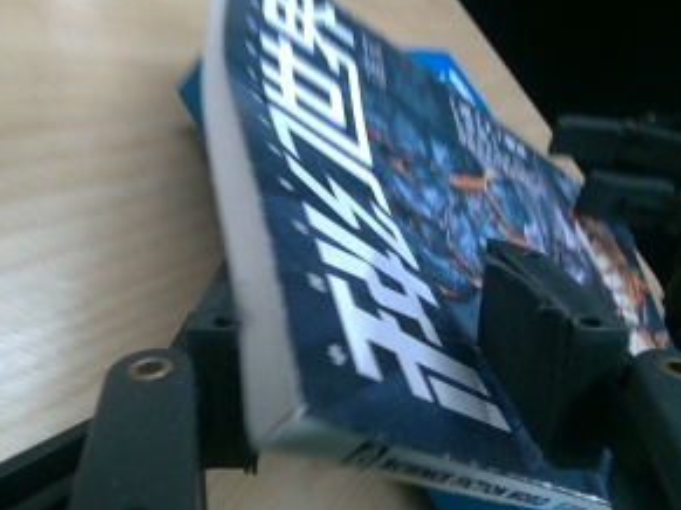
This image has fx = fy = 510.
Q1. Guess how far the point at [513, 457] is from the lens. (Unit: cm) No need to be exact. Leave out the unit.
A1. 11

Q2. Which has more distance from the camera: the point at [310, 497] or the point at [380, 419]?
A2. point at [310, 497]

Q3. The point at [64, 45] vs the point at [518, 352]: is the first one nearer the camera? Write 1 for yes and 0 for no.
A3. 0

